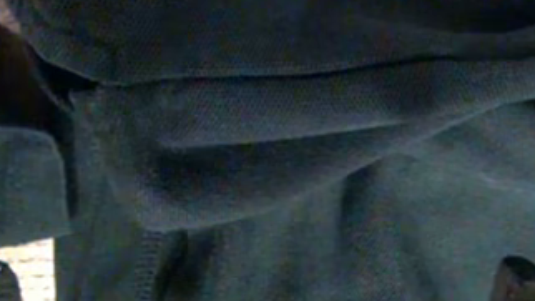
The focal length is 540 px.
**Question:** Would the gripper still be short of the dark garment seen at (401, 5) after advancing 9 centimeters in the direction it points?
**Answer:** No

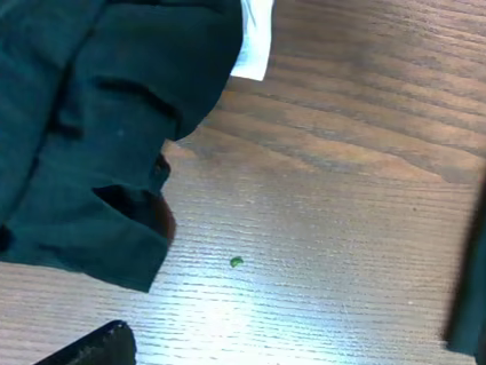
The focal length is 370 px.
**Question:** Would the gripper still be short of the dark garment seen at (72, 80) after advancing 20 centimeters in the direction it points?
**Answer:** No

